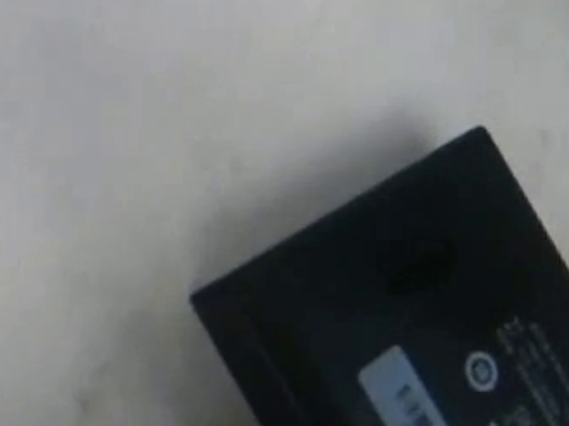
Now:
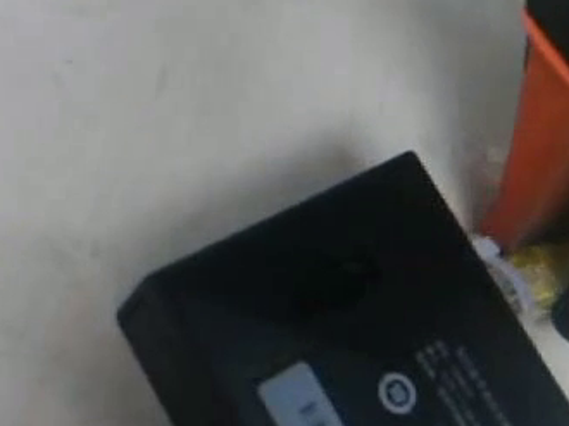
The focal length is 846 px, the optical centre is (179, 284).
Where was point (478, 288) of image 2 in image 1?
moved
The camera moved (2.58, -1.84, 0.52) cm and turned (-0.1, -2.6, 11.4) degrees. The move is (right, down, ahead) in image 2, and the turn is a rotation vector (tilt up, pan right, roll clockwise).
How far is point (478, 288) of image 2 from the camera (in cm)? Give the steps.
Match in image 1: it moved, so can't triangulate
Depth by eye ≈ 13.3 cm
